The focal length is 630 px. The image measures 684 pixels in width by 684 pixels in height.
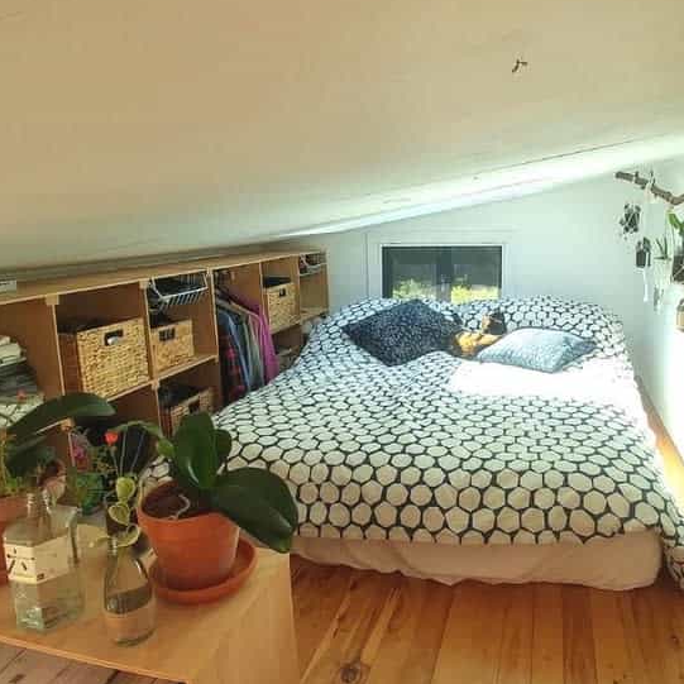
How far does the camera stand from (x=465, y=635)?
2.07m

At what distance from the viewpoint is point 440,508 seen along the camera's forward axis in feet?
7.21

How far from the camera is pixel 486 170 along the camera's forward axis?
223 cm

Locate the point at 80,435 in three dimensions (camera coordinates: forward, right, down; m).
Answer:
(2.40, -1.02, 0.36)

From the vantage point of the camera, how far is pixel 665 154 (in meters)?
3.40

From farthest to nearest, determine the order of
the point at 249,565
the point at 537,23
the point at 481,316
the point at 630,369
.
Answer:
1. the point at 481,316
2. the point at 630,369
3. the point at 249,565
4. the point at 537,23

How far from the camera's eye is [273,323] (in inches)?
155

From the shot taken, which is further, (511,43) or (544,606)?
(544,606)

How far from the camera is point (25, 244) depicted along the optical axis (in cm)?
159

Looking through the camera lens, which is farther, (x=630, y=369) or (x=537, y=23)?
(x=630, y=369)

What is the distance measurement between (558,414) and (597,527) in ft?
2.15

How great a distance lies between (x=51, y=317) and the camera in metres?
2.07

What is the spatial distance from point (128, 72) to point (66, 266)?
6.92 feet

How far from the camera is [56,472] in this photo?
128 cm

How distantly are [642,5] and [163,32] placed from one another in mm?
574

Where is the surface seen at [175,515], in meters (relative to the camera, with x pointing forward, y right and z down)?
(1.15, -0.31, 0.32)

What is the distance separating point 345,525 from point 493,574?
55cm

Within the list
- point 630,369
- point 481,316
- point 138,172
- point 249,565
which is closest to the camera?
point 138,172

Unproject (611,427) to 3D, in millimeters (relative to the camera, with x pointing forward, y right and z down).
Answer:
(2516, 1051, 336)

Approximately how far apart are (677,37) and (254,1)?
2.34ft

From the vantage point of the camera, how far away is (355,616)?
215 cm

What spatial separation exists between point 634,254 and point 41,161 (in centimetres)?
433

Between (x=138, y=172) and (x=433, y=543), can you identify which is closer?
(x=138, y=172)
